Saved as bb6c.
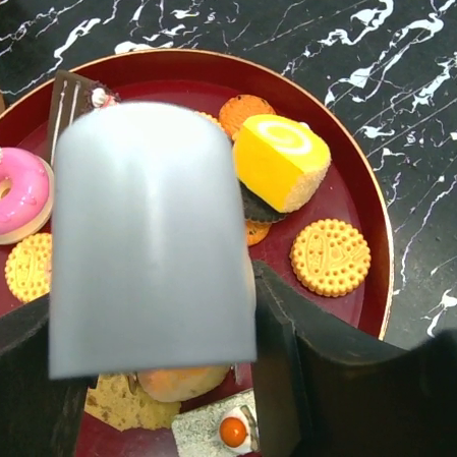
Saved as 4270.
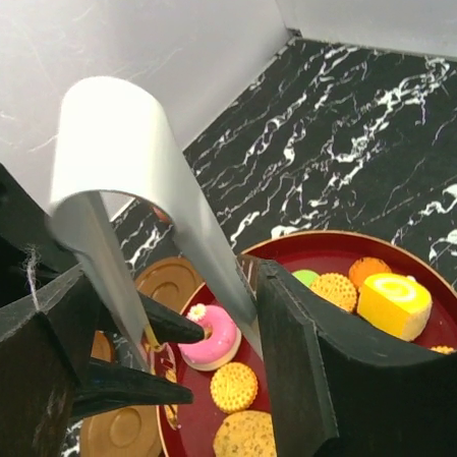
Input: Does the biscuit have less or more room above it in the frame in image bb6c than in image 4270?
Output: Less.
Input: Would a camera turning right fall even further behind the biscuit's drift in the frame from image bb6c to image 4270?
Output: Yes.
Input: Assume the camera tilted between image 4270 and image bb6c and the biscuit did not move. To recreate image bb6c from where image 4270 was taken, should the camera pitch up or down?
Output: Down.
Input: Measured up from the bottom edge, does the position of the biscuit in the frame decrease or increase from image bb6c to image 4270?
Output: Decrease.
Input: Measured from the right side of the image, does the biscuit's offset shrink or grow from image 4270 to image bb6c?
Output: Shrink.
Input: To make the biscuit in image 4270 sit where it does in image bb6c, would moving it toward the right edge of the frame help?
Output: Yes.
